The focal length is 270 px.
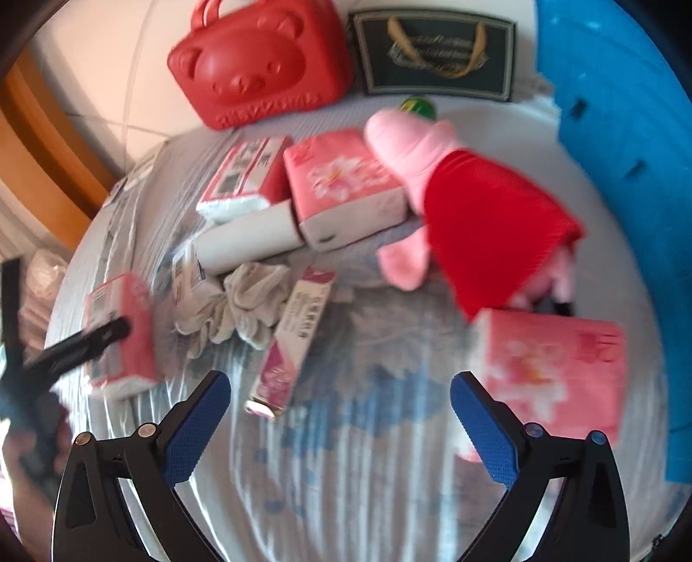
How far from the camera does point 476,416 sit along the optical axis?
81mm

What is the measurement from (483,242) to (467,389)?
8.2 cm

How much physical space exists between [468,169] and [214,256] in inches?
8.54

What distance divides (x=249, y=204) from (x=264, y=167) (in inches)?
1.82

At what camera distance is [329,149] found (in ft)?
0.72

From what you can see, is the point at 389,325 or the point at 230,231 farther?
the point at 230,231

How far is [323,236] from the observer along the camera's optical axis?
217 mm

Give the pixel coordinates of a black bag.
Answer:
(437, 52)

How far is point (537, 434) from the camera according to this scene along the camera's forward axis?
0.06 metres

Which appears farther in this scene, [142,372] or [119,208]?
[119,208]

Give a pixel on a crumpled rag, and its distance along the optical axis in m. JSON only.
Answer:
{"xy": [247, 303], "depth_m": 0.202}

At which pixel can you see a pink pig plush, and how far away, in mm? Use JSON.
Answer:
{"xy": [476, 216], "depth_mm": 129}

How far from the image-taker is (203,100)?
0.33 metres

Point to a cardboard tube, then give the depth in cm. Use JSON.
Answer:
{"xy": [251, 238], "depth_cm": 22.1}

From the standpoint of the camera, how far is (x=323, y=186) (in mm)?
201

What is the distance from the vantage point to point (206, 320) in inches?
8.49

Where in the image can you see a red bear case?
(260, 65)

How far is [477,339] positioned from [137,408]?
311 millimetres

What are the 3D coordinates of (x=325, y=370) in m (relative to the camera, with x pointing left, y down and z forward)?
(0.011, 0.056, 0.191)

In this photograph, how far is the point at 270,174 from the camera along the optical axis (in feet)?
0.79

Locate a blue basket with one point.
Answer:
(614, 151)

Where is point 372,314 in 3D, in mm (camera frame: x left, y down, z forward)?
(-24, 16, 203)

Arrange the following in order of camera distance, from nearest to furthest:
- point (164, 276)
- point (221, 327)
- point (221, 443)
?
point (221, 443) < point (221, 327) < point (164, 276)
